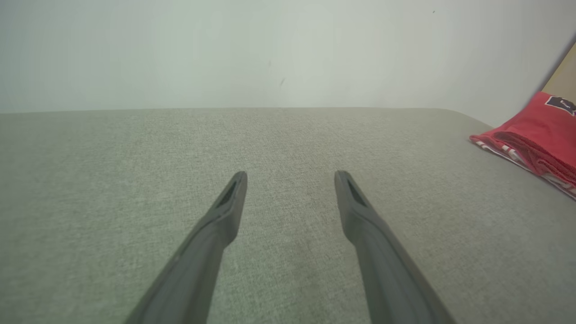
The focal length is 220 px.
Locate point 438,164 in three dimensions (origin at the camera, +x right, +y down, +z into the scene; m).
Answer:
(0.178, -0.008, 0.255)

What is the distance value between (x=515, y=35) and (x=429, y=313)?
1044mm

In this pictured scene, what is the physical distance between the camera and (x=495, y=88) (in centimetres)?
78.7

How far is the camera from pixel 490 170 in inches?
10.62

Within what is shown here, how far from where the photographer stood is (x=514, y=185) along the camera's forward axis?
25.0cm

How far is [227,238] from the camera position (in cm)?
8.3

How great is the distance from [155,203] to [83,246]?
1.67 inches

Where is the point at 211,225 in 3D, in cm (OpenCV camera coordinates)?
(-2.7, 1.9, 7.6)

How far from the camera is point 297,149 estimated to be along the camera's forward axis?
227 mm

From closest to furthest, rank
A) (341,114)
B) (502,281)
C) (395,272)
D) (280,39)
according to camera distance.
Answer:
(395,272)
(502,281)
(341,114)
(280,39)

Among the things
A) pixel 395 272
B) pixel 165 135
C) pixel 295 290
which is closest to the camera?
pixel 395 272

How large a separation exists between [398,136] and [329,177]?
175mm

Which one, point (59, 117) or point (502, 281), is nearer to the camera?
point (502, 281)

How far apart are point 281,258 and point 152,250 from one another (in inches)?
2.81

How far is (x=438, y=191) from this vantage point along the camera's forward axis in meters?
0.210

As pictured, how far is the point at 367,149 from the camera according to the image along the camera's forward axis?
0.255 m

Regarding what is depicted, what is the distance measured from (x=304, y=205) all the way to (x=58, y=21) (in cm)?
45.8

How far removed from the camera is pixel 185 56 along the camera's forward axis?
39.2 cm

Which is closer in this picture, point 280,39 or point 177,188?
point 177,188

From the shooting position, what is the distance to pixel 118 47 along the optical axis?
346 millimetres

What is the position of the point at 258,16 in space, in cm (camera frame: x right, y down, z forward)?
(-5.8, -28.9, 40.0)

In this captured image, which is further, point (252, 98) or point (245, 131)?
point (252, 98)

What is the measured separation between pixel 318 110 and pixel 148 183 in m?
0.281
